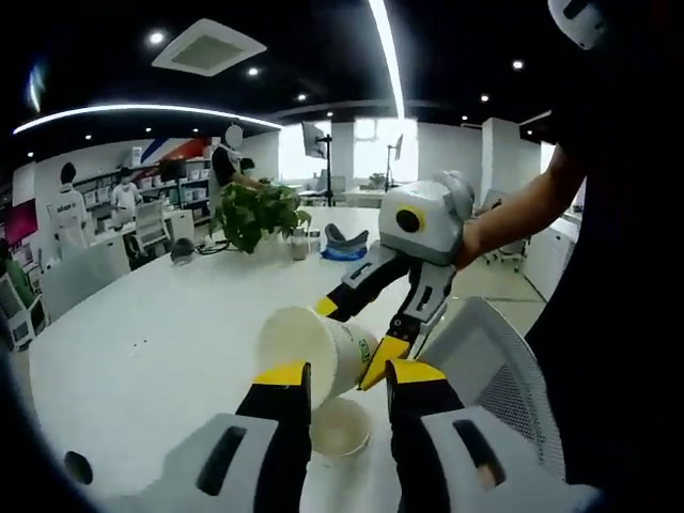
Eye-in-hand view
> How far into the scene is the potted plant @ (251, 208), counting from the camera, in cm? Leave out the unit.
73
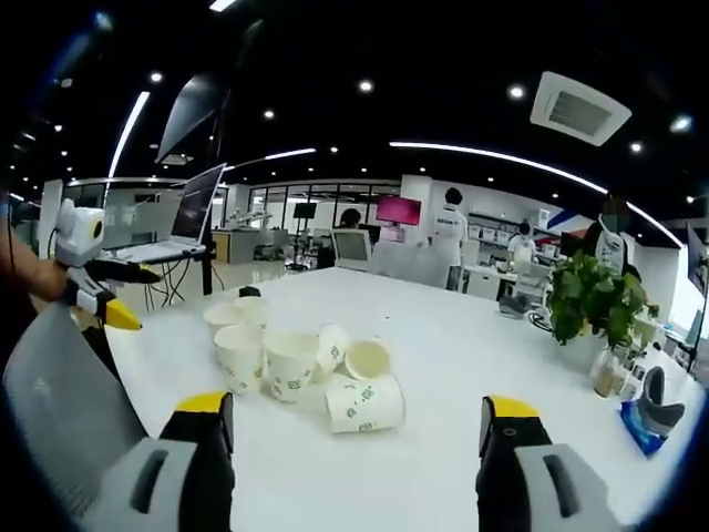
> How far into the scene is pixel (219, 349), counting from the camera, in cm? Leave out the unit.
25
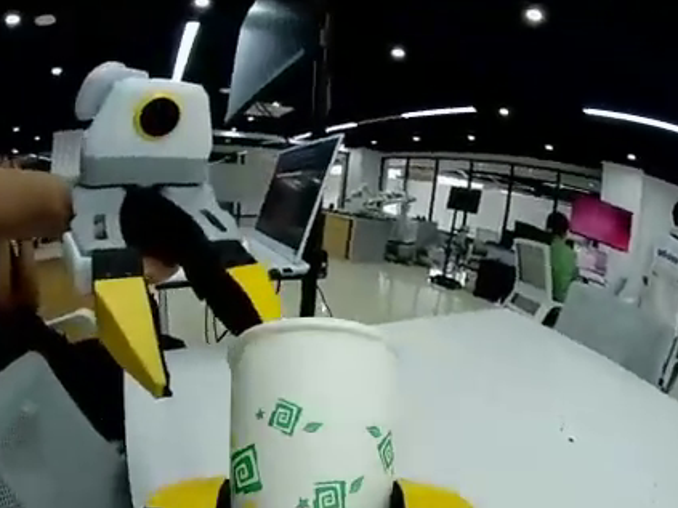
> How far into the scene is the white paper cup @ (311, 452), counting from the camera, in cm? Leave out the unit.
8
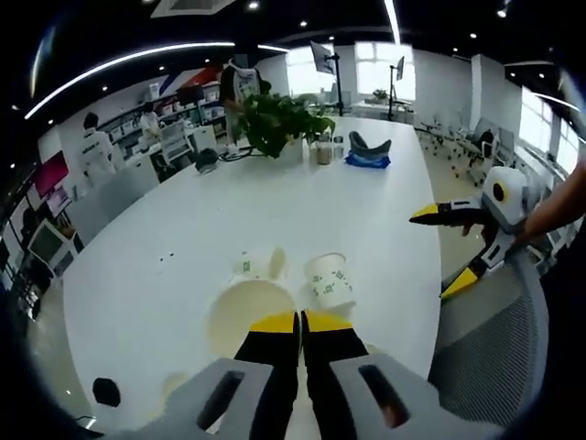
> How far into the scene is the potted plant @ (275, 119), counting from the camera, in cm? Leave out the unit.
60
